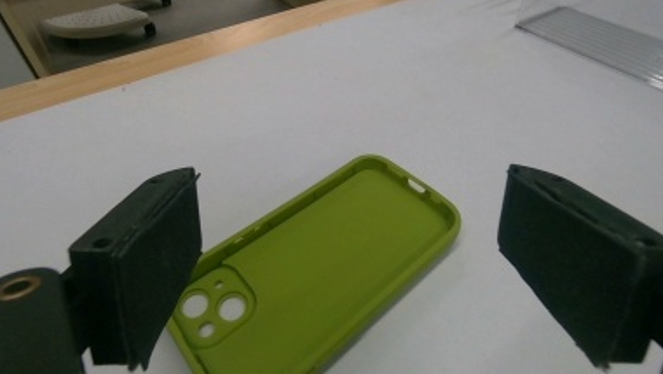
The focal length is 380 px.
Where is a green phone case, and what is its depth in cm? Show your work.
Position in the image: (295, 282)
Endpoints: (260, 219), (362, 331)
Size in pixels = √((362 − 260)² + (331 − 219)²) = 151 px
Physical size ≈ 7.8 cm
Distance = focal length × physical size / size in pixels = 380 × 7.8 / 151 = 19.6 cm
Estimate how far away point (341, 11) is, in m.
0.49
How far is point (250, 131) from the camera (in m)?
0.28
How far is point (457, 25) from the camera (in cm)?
40.8
